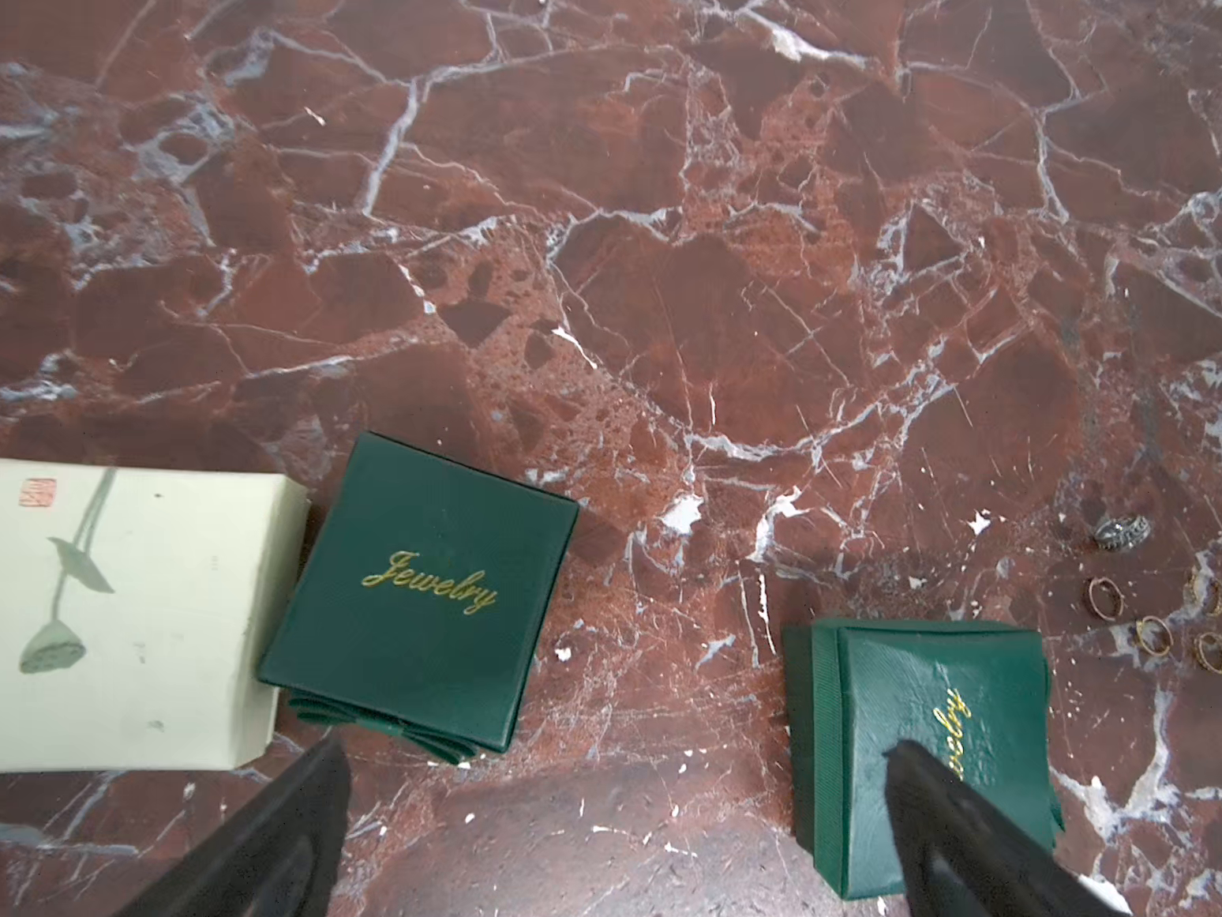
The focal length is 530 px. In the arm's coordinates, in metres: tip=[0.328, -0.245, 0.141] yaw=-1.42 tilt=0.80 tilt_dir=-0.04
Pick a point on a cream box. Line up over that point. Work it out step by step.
Cream box: pixel (106, 616)
Spot straight below the gripper: (560, 705)
Gap right in the image ≈ -0.145 m
Gap up in the image ≈ 0.029 m
Image right, in the arm's axes = (cos(yaw), sin(yaw)) = (cos(-1.42), sin(-1.42)) = (0.150, -0.989)
Image up, in the arm's axes = (-sin(yaw), cos(yaw)) = (0.989, 0.150)
Move = gap right × image right + gap up × image up = -0.145 × (0.150, -0.989) + 0.029 × (0.989, 0.150) = (0.007, 0.148) m
Goal = tip + move = (0.328, -0.245) + (0.007, 0.148) = (0.335, -0.097) m
Distance to move = √(0.007² + 0.148²) = 0.148 m
Lined up before moving (within 0.02 m)? 0.148 ≥ 0.02, so no
